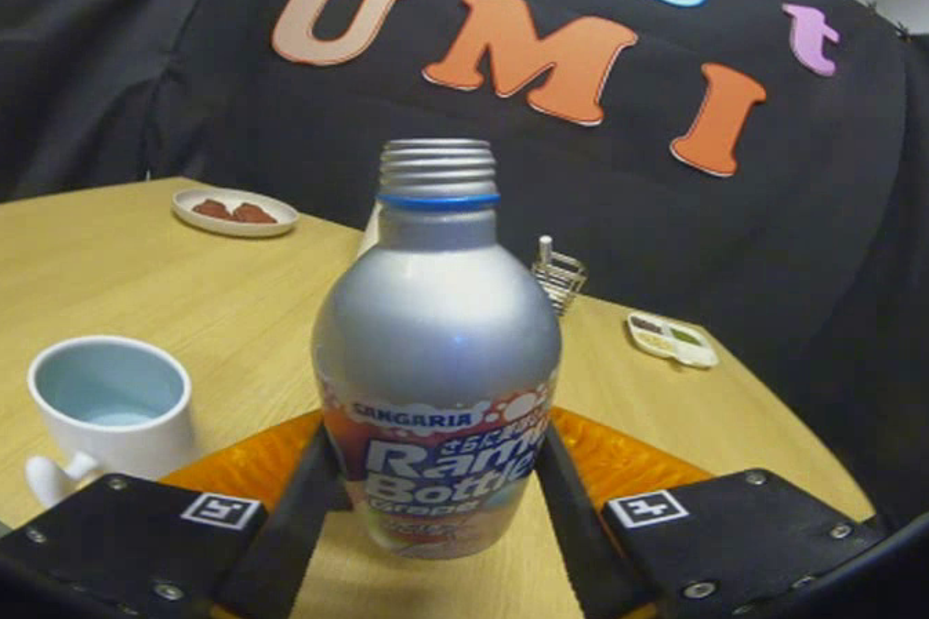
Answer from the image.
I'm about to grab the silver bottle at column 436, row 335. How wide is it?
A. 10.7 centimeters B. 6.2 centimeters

B.

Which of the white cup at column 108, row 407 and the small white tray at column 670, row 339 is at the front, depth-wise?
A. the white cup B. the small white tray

A.

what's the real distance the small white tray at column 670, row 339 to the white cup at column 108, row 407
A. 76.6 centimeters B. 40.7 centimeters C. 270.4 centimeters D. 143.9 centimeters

A.

